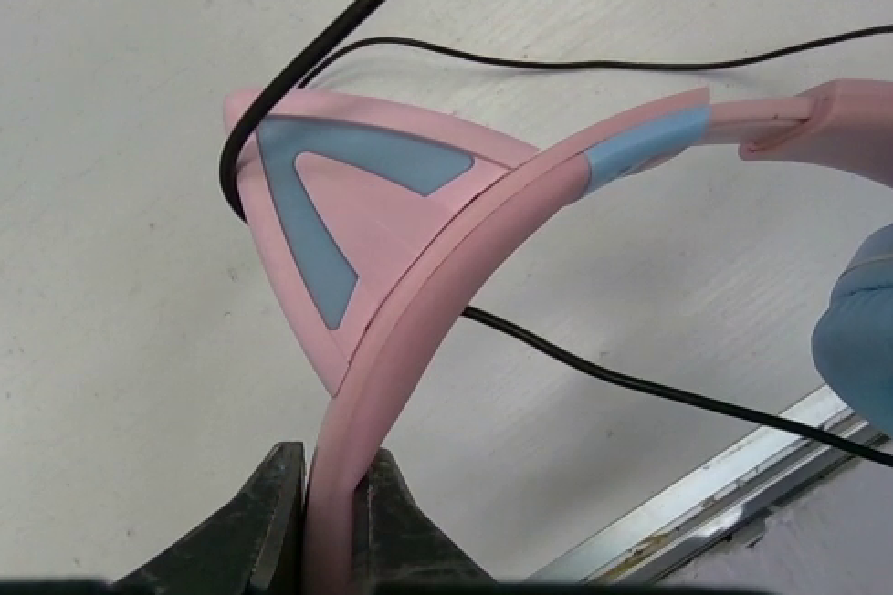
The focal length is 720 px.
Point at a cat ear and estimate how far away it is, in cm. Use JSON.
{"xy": [353, 181], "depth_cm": 12.1}
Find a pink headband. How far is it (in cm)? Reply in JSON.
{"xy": [419, 250], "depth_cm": 12.1}
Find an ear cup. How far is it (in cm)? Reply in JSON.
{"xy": [884, 345], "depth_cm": 13.9}
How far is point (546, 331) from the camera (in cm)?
33.0
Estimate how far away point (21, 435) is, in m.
0.365
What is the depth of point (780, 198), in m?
0.310
